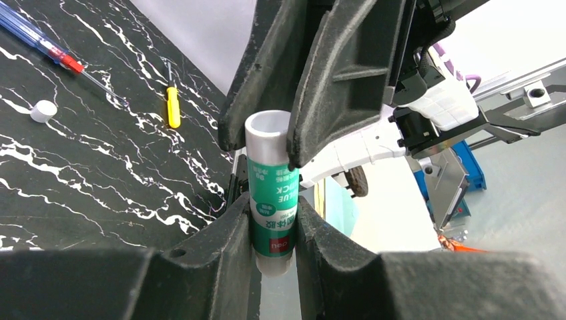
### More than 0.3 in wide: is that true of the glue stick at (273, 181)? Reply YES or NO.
YES

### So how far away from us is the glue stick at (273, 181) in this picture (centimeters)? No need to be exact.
about 10 cm

